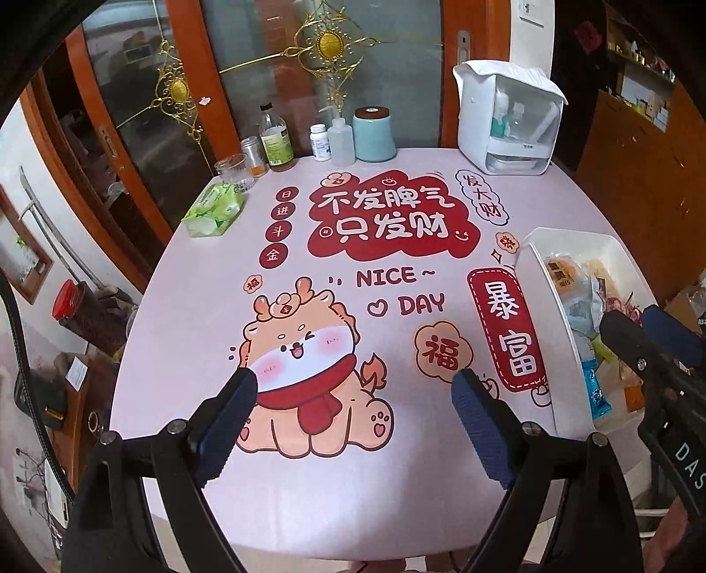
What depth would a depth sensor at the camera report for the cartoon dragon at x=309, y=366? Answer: 35.5 centimeters
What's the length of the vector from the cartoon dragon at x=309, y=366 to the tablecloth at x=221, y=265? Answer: 28.5 centimeters
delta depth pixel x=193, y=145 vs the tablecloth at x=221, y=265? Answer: 19.0 centimeters
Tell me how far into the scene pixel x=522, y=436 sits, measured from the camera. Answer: 6.4 centimeters
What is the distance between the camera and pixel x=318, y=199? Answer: 57.1 centimeters
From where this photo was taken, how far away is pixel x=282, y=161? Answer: 64.9 centimeters
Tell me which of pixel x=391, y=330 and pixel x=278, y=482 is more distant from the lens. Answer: pixel x=391, y=330
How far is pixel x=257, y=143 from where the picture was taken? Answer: 60.3 centimeters
